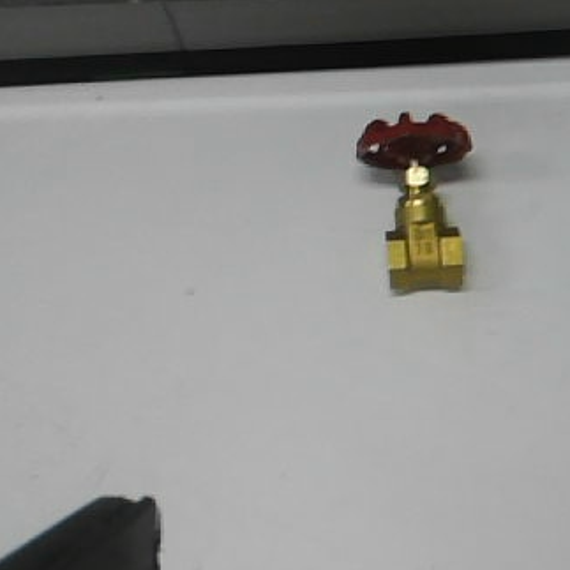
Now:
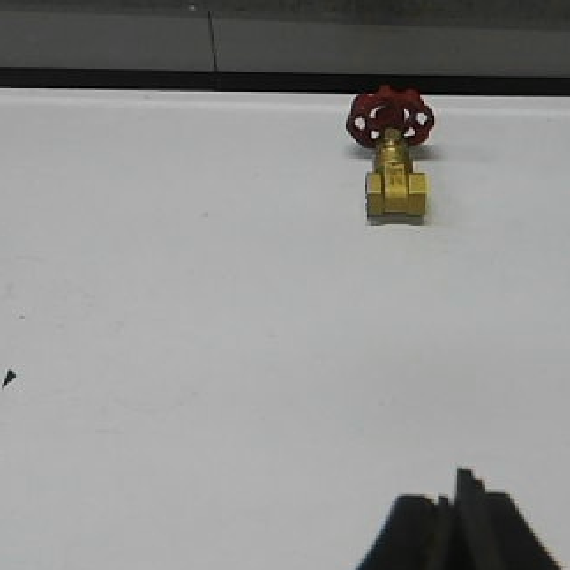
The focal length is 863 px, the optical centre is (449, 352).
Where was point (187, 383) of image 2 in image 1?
[187, 559]
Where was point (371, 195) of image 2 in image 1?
[393, 269]
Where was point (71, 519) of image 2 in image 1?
out of view
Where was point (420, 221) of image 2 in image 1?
[458, 287]
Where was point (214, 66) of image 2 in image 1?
[180, 45]
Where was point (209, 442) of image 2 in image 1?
out of view
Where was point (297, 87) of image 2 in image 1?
[292, 64]
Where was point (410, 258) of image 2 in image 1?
[446, 346]
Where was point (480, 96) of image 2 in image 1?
[532, 61]
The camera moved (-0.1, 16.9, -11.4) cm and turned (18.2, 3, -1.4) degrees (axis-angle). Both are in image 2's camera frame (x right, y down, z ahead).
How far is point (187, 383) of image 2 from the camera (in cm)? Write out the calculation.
Same point in image 1: (187, 559)
Lens distortion: small
With the camera's turn undone = (187, 559) rotated by (-18.2, -3, 1.4) degrees = (85, 884)
Shift in y = 884 - 383 = 501 px
Pixels from centre = 884 - 352 = 532 px
Depth = (focal length * move down - pixels from centre * move ahead) / shift = (863 * 16.9 - 532 * (-11.4)) / 501 = (14584.7 - (-6064.8)) / 501 = 20649.5 / 501 = 41.2 cm
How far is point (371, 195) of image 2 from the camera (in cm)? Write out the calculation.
Same point in image 1: (393, 269)
Lens distortion: small
With the camera's turn undone = (393, 269) rotated by (-18.2, -3, 1.4) degrees = (344, 545)
Shift in y = 545 - 195 = 350 px
Pixels from centre = 545 - 352 = 193 px
Depth = (focal length * move down - pixels from centre * move ahead) / shift = (863 * 16.9 - 193 * (-11.4)) / 350 = (14584.7 - (-2200.2)) / 350 = 16784.9 / 350 = 48.0 cm
